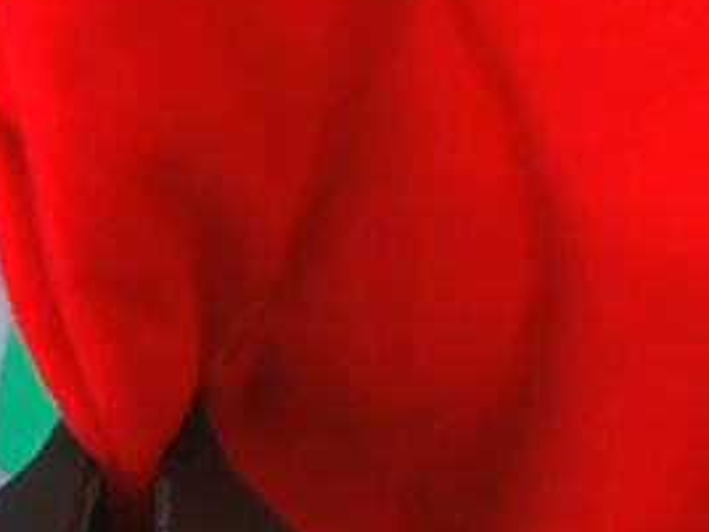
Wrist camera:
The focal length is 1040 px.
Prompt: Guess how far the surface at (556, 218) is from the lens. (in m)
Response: The depth is 0.159 metres.

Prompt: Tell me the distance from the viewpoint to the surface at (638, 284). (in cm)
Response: Its depth is about 15.7 centimetres.

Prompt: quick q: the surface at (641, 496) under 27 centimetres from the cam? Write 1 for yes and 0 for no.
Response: 1

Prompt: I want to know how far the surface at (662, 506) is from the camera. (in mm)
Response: 160 millimetres from the camera.

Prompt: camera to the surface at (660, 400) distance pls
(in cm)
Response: 15.8 centimetres.

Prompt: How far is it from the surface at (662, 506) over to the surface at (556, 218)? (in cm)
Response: 4.5 centimetres

